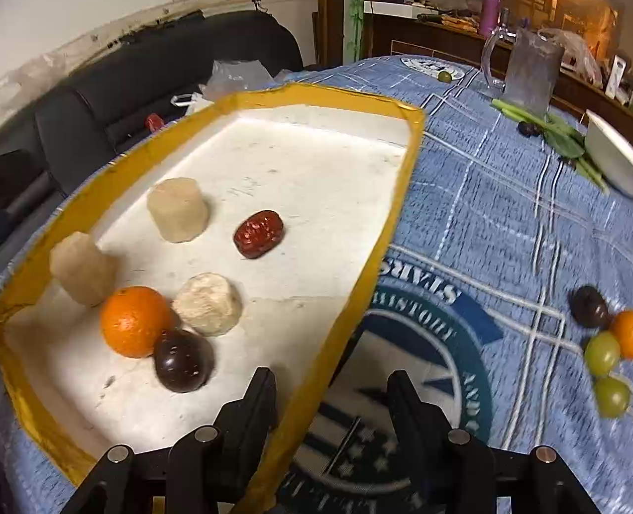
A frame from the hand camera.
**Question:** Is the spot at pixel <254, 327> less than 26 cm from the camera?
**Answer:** Yes.

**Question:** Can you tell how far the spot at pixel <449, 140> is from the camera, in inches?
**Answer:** 10.2 in.

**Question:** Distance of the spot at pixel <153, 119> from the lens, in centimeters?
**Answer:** 55.6 cm.

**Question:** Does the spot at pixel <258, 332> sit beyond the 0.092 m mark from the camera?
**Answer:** Yes.

